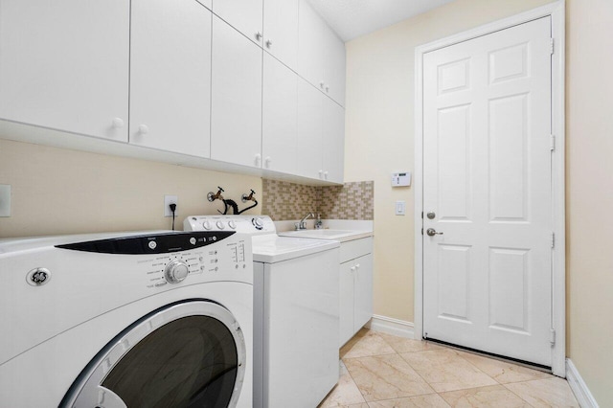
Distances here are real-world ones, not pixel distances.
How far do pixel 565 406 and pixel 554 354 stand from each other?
1.26 feet

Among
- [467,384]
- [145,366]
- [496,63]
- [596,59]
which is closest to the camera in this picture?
[145,366]

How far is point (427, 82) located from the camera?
2281 mm

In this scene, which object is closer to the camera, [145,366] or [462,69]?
[145,366]

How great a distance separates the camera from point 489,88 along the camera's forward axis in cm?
204

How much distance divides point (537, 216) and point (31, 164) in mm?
2770

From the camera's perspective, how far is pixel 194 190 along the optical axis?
1635mm

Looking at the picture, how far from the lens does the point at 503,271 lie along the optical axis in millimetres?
1980

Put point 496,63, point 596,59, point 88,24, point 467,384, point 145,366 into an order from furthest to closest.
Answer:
point 496,63, point 467,384, point 596,59, point 88,24, point 145,366

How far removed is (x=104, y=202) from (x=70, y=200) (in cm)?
12

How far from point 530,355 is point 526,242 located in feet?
2.53

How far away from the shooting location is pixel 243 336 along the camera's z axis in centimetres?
96

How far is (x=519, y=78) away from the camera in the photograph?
1939 mm

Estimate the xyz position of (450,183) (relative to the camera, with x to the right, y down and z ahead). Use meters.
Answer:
(1.14, -0.16, 2.17)

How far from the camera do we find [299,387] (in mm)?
1296

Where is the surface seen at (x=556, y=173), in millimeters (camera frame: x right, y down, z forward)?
(1647, -199, 1812)

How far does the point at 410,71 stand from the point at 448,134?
662mm

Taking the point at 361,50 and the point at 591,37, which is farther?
the point at 361,50

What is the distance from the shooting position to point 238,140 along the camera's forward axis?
4.91 feet

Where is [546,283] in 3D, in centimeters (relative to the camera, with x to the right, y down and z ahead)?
(161, 53, 184)

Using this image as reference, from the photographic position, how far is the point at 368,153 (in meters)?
2.57

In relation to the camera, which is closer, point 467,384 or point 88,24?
point 88,24

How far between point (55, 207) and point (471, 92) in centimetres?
264
